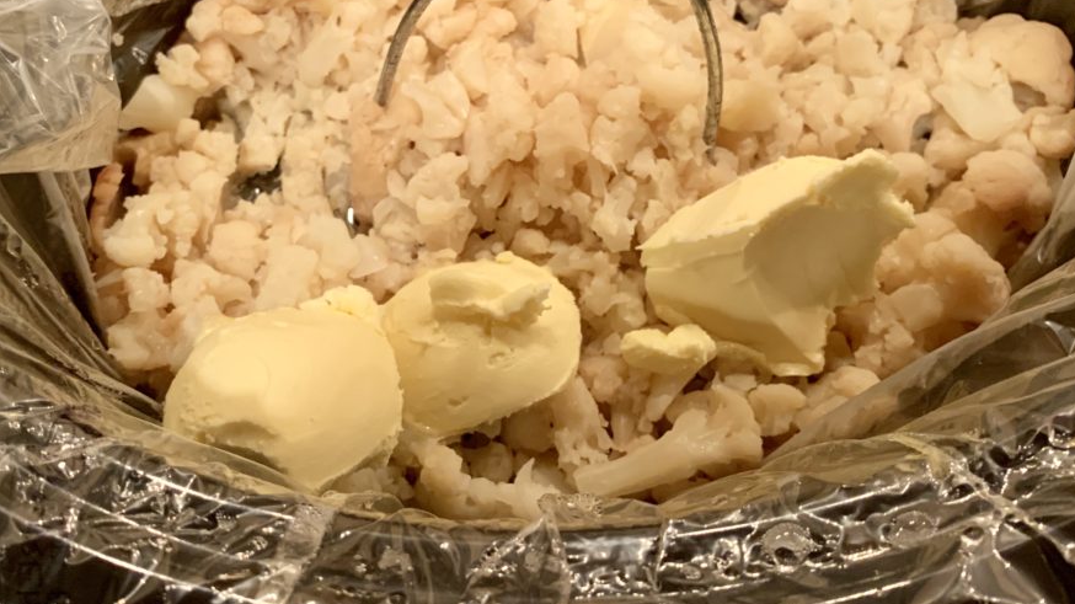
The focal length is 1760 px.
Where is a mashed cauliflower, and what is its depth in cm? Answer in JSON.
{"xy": [577, 137], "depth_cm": 45.9}
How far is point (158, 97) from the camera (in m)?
0.494
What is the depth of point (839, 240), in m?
0.434
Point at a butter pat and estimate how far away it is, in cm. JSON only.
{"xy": [777, 254], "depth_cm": 43.3}
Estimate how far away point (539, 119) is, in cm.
46.6
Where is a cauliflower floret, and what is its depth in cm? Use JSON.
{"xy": [683, 448], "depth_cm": 43.4}
